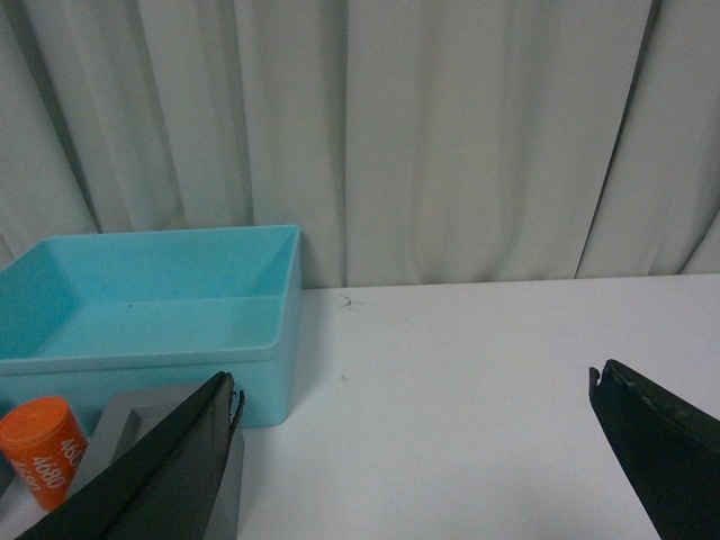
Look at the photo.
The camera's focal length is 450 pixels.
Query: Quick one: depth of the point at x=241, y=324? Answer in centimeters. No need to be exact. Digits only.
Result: 55
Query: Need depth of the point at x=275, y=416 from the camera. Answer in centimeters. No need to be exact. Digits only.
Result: 41
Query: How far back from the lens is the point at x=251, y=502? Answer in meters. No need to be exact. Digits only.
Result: 0.35
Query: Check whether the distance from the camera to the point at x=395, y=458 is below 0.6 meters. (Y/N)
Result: Y.
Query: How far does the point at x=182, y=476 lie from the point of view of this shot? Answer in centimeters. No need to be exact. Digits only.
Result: 8
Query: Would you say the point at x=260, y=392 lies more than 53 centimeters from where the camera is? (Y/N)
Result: N.
